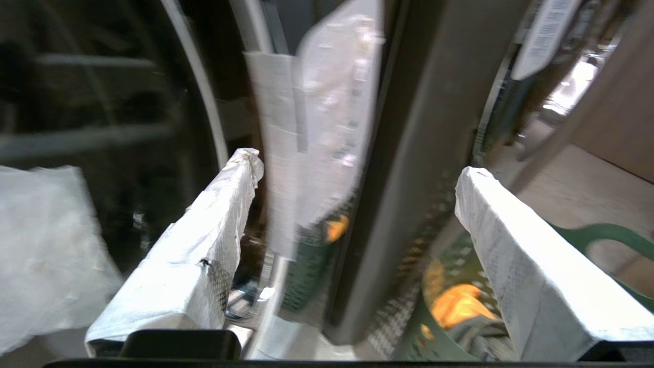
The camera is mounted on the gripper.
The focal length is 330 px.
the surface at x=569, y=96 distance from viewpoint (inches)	18
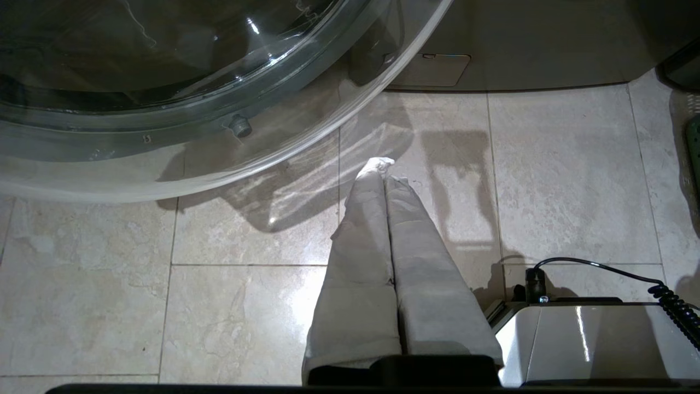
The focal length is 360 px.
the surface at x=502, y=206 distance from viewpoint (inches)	29
